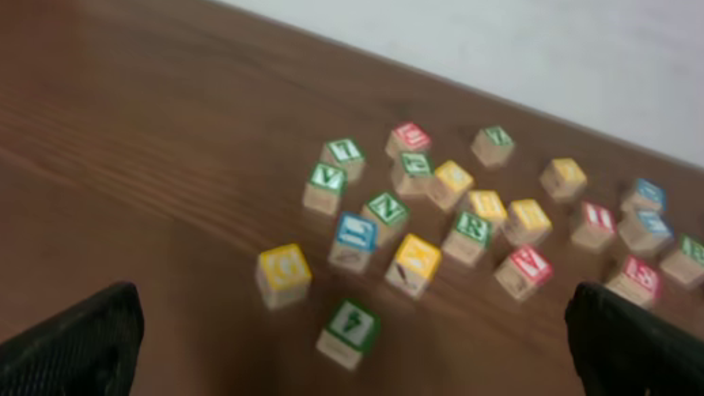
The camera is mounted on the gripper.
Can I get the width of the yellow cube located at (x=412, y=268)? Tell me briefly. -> The yellow cube located at (x=412, y=268): about 3.2 cm.
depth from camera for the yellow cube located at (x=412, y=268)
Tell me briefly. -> 33.8 cm or so.
